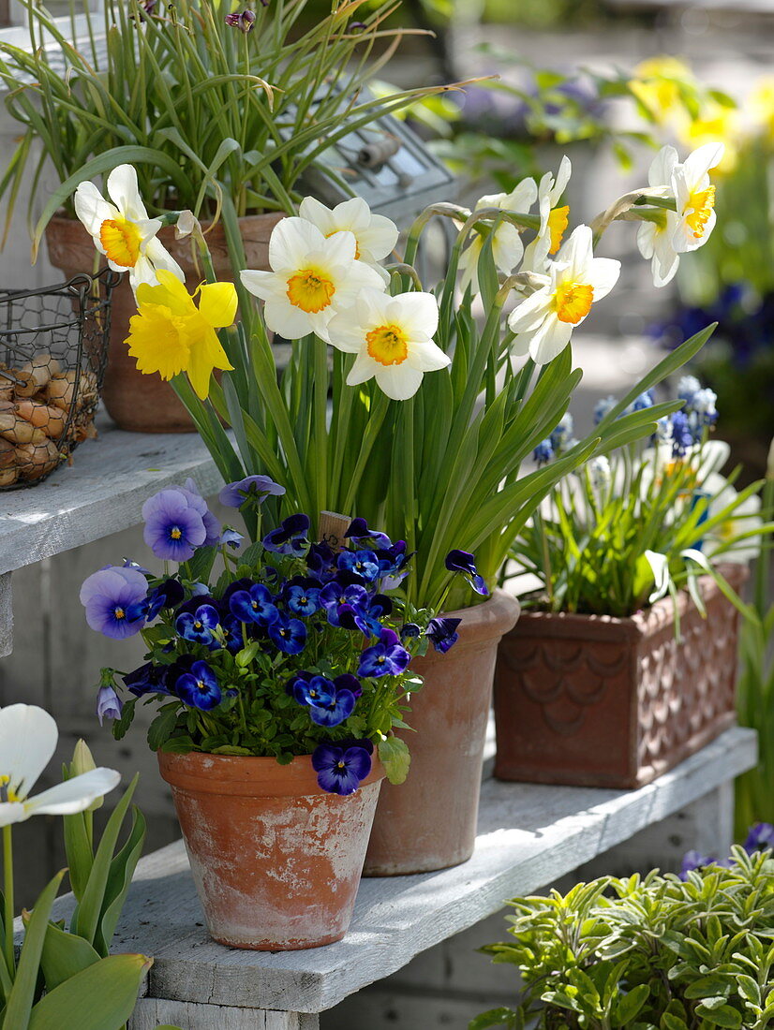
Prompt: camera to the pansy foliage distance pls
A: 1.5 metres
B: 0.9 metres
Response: A

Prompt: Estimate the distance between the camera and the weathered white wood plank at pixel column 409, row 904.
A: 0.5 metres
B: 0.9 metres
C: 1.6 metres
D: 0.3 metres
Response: C

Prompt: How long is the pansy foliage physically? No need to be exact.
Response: 0.2 metres

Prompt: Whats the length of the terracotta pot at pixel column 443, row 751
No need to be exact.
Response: 0.2 metres

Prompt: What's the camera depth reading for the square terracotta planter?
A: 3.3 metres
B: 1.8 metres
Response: B

